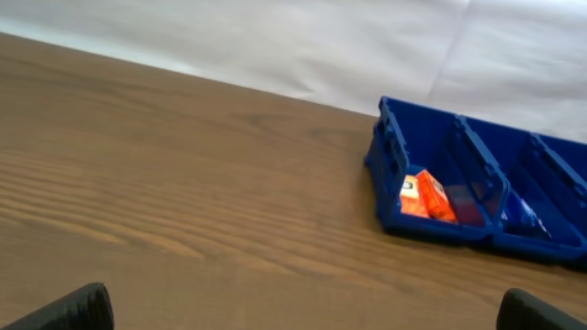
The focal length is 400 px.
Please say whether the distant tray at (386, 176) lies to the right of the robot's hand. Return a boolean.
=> true
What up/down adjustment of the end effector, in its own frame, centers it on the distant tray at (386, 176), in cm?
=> 11.8 cm down
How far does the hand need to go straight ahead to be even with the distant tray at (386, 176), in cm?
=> 29.2 cm
